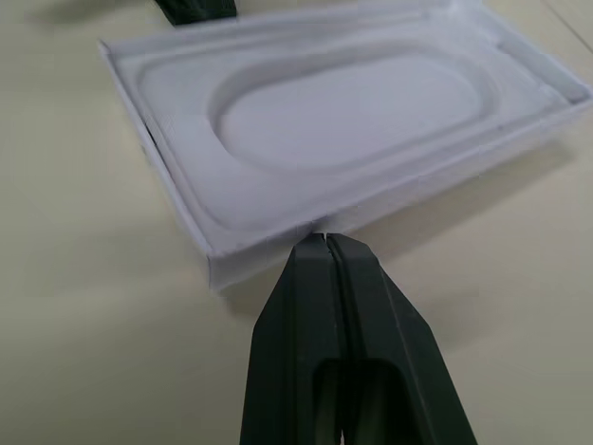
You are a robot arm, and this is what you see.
Camera distance of the spot at <470, 147>?
=> 12.8 cm.
As seen in the photo, which lies farther from the camera: the spot at <476, 53> or the spot at <209, 223>?
=> The spot at <476, 53>.
Order the spot at <563, 100> and the spot at <349, 209> by distance to the camera: which is closest?
=> The spot at <349, 209>.
How distant is the spot at <476, 53> from the spot at <209, 223>?
=> 14.5 cm.
What is the depth value of the spot at <362, 61>?
=> 15.8 cm.
Please tell me the depth of the spot at <336, 79> as seen from the camera.
=> 14.7 cm.
